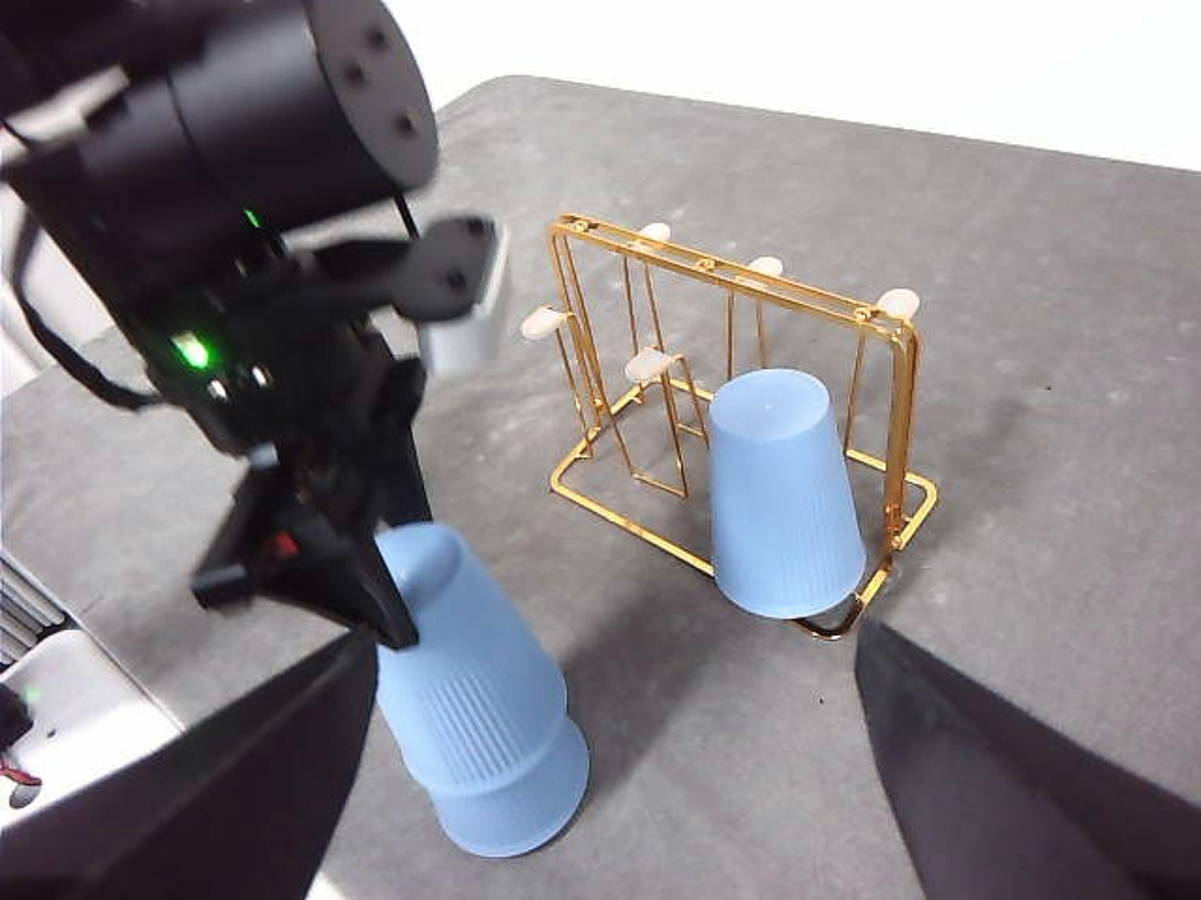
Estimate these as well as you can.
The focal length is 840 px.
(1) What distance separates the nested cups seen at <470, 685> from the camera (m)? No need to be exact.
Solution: 0.36 m.
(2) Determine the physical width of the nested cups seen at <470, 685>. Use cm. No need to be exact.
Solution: 8 cm.
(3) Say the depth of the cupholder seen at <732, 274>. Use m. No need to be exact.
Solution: 0.43 m.
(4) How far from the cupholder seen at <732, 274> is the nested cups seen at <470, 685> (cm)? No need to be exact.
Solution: 24 cm.
